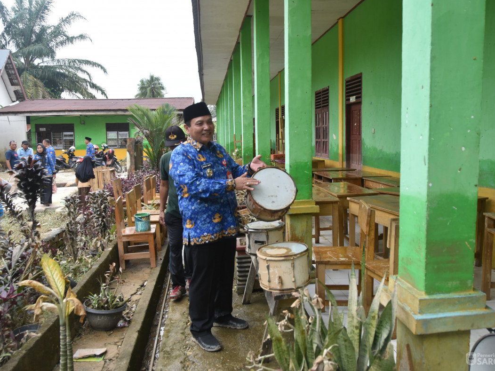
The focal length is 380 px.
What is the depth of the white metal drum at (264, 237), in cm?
323.8
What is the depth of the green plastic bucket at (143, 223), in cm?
475.4
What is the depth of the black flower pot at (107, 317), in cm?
323.8
